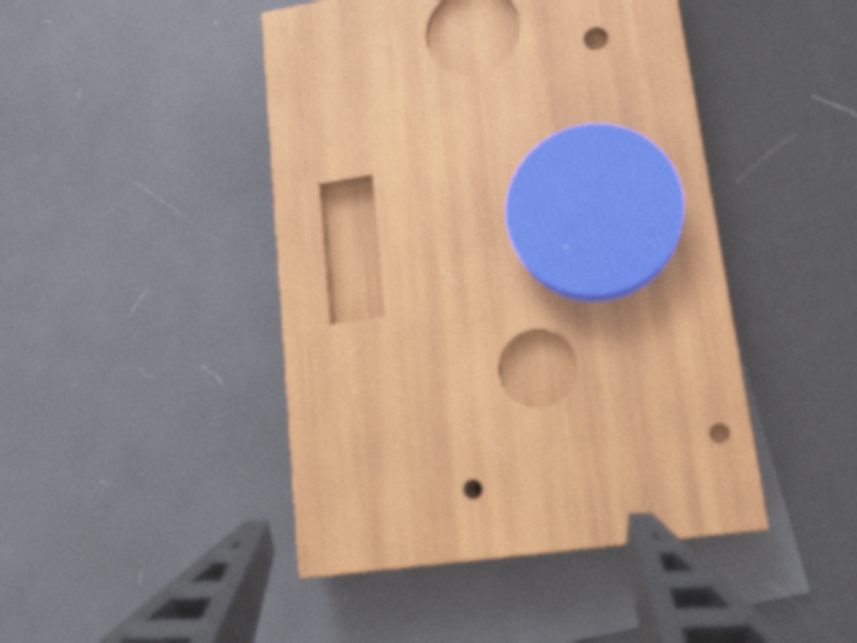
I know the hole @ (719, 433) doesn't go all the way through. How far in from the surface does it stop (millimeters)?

3

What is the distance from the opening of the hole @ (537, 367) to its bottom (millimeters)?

4

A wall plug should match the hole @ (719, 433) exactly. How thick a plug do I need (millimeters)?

6

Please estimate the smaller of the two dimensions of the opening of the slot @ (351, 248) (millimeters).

18

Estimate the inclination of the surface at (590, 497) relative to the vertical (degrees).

90

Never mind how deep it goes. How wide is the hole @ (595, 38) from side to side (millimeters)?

8

